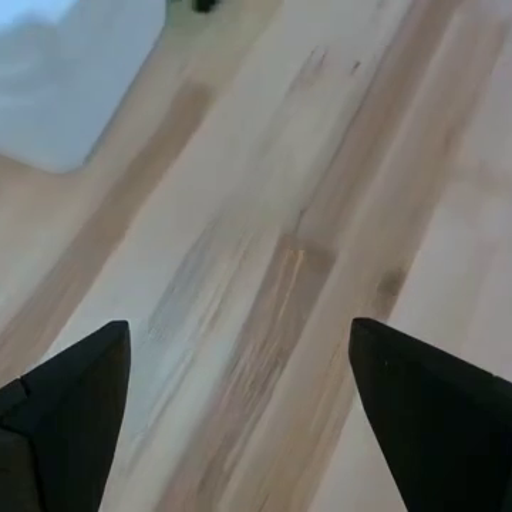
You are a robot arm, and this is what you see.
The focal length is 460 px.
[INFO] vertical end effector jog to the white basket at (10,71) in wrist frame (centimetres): up by 6.8
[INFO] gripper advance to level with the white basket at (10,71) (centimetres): 17.5
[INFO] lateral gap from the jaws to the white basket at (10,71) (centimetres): left by 11.4
